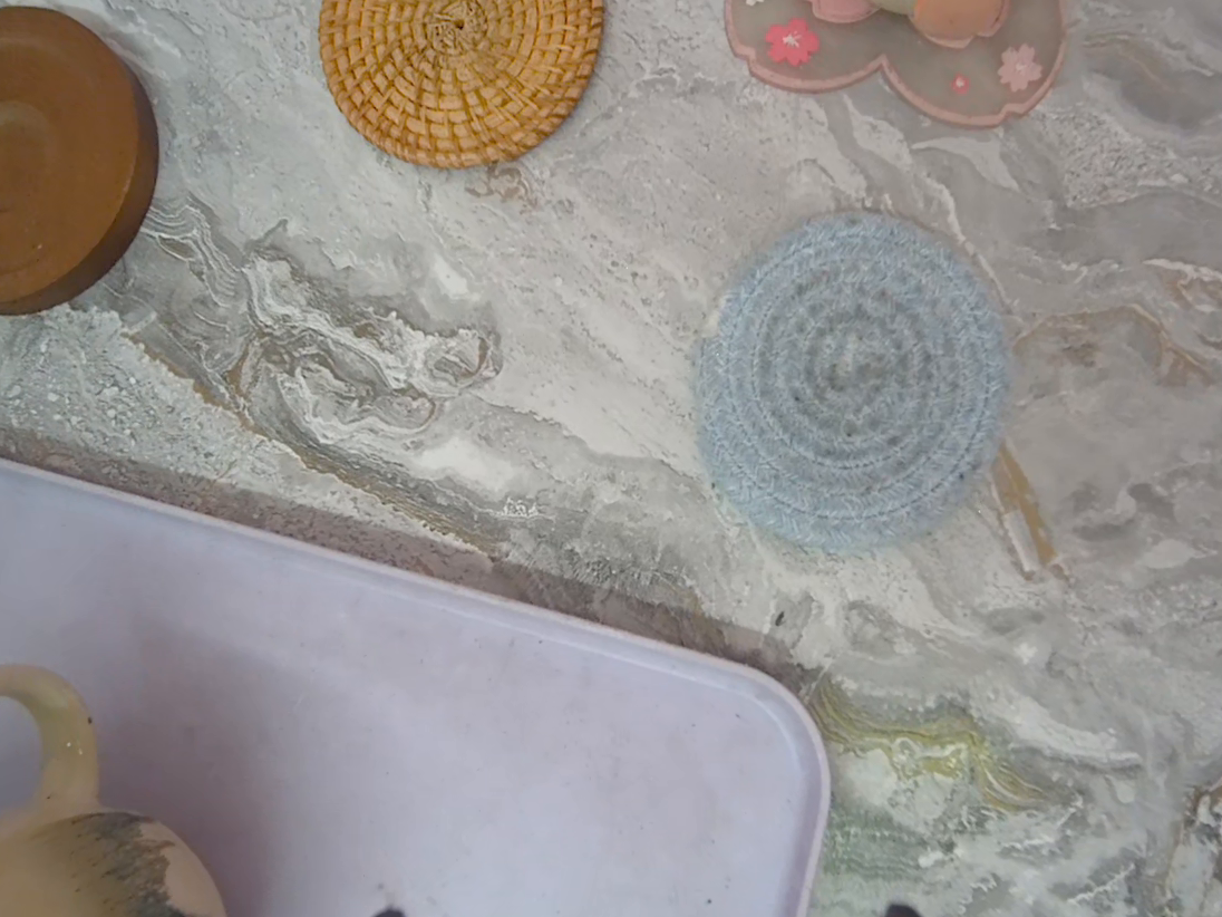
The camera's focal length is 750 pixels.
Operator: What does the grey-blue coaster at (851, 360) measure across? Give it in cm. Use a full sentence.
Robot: A gripper closing on the grey-blue coaster at (851, 360) needs an opening of about 9.9 centimeters.
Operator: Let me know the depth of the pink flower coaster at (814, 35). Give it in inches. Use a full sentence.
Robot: The distance between the lens and the pink flower coaster at (814, 35) is 10.7 inches.
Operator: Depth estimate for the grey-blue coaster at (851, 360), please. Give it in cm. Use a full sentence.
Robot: Looking through the camera, the grey-blue coaster at (851, 360) is about 25.4 centimeters away.
